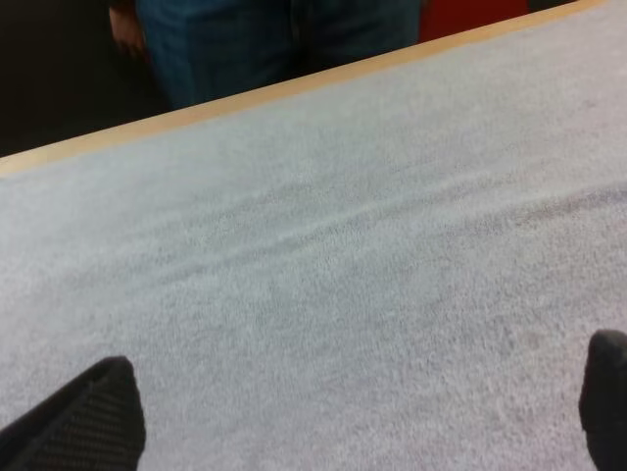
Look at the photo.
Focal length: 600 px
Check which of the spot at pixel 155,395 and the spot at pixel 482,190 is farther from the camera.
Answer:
The spot at pixel 482,190
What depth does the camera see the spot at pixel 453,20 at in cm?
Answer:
~97.8 cm
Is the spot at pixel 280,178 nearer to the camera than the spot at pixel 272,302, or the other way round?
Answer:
The spot at pixel 272,302
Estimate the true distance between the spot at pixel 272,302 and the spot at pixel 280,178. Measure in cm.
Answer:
~16.9 cm
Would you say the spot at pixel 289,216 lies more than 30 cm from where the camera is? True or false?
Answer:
True
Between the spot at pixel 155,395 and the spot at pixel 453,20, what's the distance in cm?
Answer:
~80.5 cm
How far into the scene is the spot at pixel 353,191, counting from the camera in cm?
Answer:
~54.9 cm
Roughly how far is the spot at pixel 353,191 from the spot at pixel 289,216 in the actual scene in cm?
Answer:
~6.4 cm
